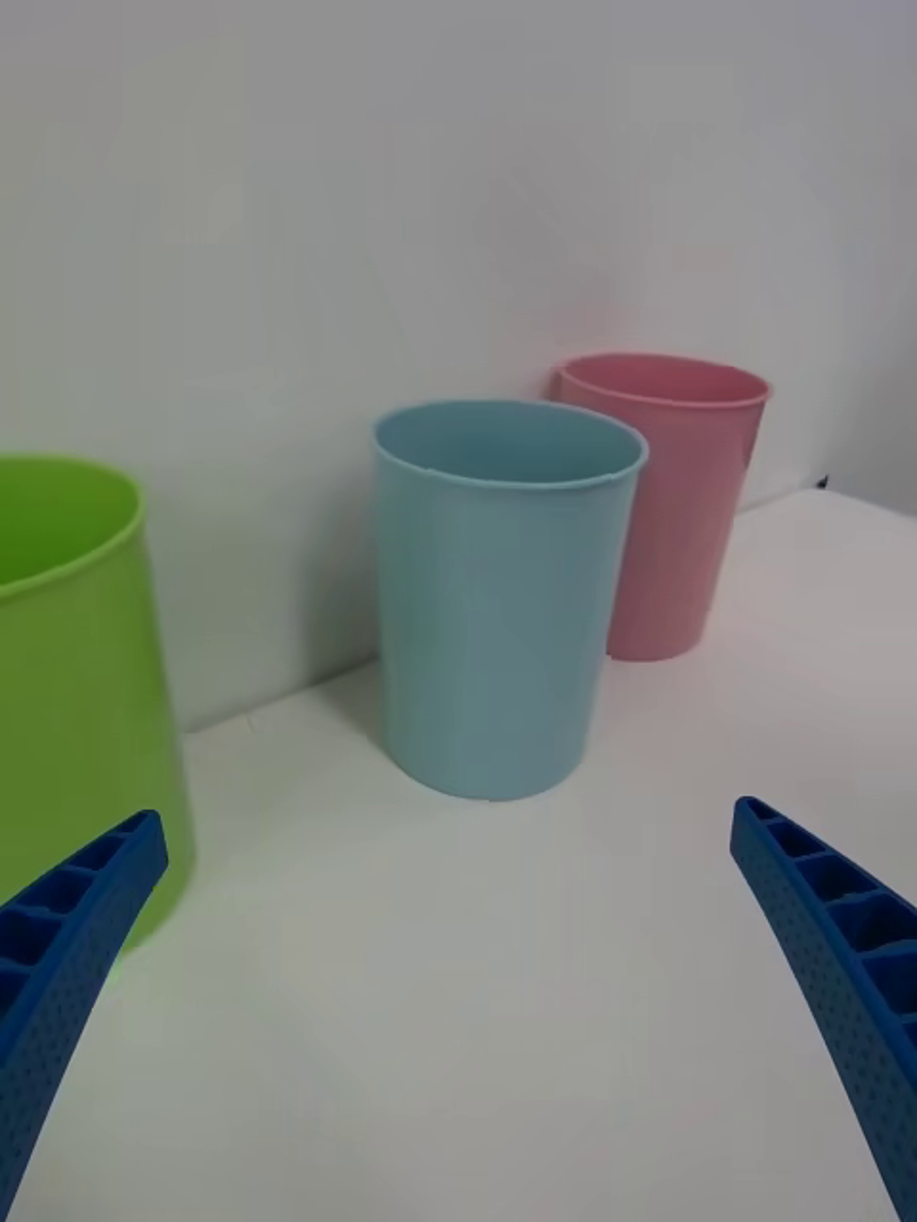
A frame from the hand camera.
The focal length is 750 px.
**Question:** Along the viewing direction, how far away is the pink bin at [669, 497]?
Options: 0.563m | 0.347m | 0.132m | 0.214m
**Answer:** 0.563m

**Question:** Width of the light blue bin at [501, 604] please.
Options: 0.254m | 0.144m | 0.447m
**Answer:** 0.144m

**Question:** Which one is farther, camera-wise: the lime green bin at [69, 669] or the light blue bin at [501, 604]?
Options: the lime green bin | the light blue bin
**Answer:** the light blue bin

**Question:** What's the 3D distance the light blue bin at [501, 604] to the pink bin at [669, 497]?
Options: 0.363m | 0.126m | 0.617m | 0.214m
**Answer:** 0.214m

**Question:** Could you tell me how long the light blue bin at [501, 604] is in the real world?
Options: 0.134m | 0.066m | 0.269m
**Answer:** 0.269m

